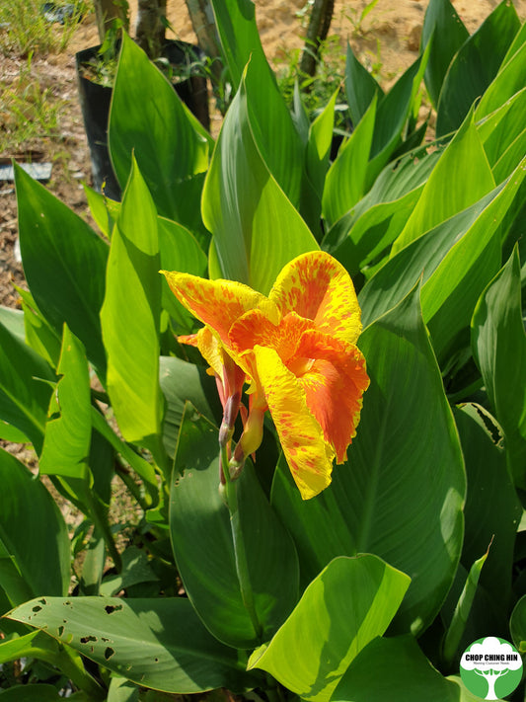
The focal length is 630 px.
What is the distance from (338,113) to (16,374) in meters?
1.63

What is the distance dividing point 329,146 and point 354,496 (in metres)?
0.81

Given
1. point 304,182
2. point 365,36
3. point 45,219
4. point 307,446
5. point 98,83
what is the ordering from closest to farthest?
point 307,446 → point 45,219 → point 304,182 → point 98,83 → point 365,36

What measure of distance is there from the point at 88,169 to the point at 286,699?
2107 mm

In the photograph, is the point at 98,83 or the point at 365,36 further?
the point at 365,36

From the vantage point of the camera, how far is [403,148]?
1280 millimetres

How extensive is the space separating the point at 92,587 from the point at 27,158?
80.1 inches

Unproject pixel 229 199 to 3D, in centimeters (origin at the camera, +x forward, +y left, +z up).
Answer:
(72, 4, 17)

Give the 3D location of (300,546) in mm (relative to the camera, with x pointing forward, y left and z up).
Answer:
(711, -42, -219)

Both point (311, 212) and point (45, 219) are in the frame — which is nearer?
point (45, 219)

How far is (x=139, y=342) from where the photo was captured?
0.73 meters

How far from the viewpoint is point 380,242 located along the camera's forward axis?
93cm

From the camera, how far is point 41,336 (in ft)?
2.99

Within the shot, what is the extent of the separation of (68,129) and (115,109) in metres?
1.91

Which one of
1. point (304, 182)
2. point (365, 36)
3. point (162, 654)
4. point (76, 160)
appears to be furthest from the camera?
point (365, 36)

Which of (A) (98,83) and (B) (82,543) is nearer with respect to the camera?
(B) (82,543)

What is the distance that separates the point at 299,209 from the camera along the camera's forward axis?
3.86 feet

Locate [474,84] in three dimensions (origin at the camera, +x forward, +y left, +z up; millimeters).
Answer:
(1209, -403, 508)

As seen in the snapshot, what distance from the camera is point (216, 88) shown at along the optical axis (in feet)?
6.49

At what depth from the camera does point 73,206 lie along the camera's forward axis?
2.25 metres

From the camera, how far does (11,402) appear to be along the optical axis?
32.5 inches

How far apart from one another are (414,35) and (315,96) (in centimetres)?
119

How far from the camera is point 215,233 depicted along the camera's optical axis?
728mm
